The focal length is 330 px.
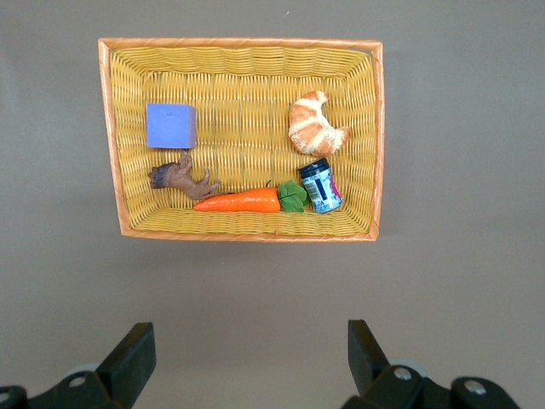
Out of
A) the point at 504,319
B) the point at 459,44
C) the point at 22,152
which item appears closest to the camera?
the point at 459,44

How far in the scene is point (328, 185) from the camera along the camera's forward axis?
1.634ft

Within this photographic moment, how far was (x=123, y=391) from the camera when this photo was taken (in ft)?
0.385

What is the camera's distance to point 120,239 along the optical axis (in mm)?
567

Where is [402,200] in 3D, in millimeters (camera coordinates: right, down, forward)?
(213, -9, 547)

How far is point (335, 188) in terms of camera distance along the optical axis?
505 mm

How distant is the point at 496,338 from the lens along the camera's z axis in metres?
0.590

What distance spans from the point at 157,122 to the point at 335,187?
27.9 cm

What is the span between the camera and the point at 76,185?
55.1 centimetres

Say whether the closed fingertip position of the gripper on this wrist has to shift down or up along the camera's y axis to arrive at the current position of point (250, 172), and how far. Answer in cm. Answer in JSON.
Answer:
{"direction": "up", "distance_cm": 11.4}

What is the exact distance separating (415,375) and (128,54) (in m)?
0.513

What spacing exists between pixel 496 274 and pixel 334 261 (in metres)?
0.284

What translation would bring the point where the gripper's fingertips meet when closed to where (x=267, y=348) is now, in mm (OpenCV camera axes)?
(-2, 200, 436)

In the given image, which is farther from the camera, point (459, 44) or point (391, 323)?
point (391, 323)

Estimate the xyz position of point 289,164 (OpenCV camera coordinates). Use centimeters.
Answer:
(2.3, -6.6, 53.4)

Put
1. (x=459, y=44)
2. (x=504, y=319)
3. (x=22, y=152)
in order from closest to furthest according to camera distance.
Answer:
(x=459, y=44) → (x=22, y=152) → (x=504, y=319)

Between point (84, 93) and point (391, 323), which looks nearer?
point (84, 93)

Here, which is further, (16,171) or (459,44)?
(16,171)

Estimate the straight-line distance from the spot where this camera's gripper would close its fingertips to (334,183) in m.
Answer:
0.371

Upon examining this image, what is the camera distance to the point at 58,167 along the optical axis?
54.5cm

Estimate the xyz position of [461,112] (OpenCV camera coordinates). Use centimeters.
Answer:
(29.7, -14.9, 52.0)

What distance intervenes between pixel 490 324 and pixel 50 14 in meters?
0.894

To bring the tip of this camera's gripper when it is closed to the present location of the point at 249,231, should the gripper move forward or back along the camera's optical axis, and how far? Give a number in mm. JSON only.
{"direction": "forward", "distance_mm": 341}

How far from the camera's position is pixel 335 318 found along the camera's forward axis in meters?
0.587

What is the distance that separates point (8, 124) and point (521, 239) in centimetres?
87.7

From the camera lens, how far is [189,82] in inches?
20.14

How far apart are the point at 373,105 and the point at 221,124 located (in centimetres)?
23.2
